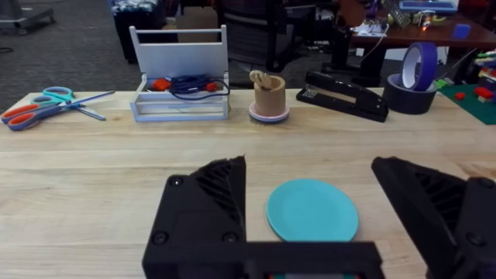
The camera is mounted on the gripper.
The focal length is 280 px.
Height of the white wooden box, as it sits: 11 centimeters
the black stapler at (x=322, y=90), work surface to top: 6 centimeters
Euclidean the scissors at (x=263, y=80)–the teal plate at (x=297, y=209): 23 centimeters
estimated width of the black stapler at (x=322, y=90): 6 centimeters
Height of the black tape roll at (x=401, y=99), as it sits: 5 centimeters
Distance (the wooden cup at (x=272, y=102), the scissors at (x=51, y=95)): 48 centimeters
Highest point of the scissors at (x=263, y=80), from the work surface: 10 centimeters
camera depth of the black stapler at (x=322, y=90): 60 centimeters
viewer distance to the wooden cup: 52 centimeters
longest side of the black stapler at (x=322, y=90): 17 centimeters
